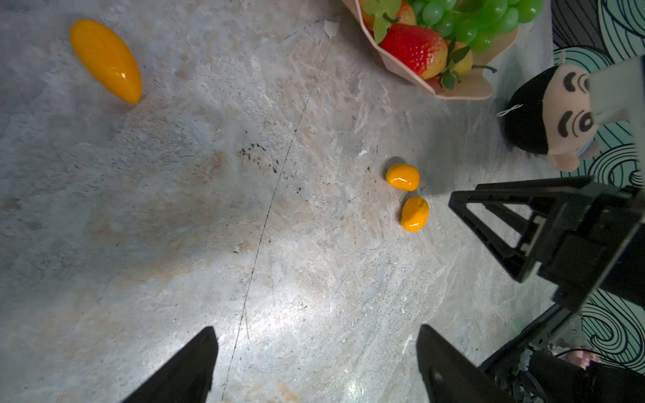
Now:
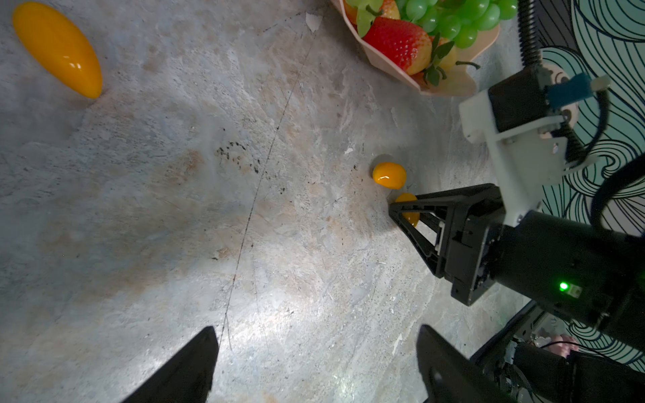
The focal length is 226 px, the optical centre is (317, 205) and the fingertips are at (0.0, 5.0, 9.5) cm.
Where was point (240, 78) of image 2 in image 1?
[261, 83]
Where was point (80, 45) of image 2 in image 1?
[124, 56]
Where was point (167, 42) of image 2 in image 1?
[197, 51]
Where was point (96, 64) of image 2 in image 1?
[137, 73]
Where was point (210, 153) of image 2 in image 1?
[233, 154]
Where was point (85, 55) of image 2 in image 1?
[129, 65]
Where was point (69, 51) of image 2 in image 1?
[115, 62]
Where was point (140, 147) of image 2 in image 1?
[172, 147]
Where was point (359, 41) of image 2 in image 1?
[376, 47]
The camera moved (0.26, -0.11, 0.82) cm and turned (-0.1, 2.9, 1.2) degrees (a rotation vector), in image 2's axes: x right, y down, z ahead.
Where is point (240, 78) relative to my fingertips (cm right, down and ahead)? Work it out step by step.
In image 1: (261, 83)
Lens distortion: small
Without the rotation = (261, 83) rotated by (0.1, -2.9, -1.2) degrees = (246, 82)
Parallax in x = 246 − 240 = 6 px, too small to triangulate
Estimated depth ≈ 17.0 cm
Right of the camera ≈ -5.8 cm
Down from the camera ≈ -9.0 cm
Offset = (right, down, depth) − fingertips = (-5.8, -9.0, 17.0) − (0.0, 5.0, 9.5) = (-5.8, -14.0, 7.5) cm
Between the fingers? no
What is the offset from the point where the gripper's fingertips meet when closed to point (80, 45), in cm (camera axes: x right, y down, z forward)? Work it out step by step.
In image 1: (124, 56)
Lens distortion: small
Without the rotation = (124, 56) rotated by (0.1, -2.9, -1.2) degrees = (100, 53)
Parallax in x = 100 − 80 = 20 px
Pixels from centre = 100 − 317 = -217 px
Depth = (focal length × move right − pixels from centre × move ahead) ÷ parallax = (226 × 0.26 − (-217) × 0.82) ÷ 20 = (58.76 − (-177.94)) ÷ 20 = 236.7 ÷ 20 = 11.8 cm
Right of the camera ≈ -12.4 cm
Down from the camera ≈ -7.9 cm
Offset = (right, down, depth) − fingertips = (-12.4, -7.9, 11.8) − (0.0, 5.0, 9.5) = (-12.4, -12.9, 2.3) cm
Between the fingers? no
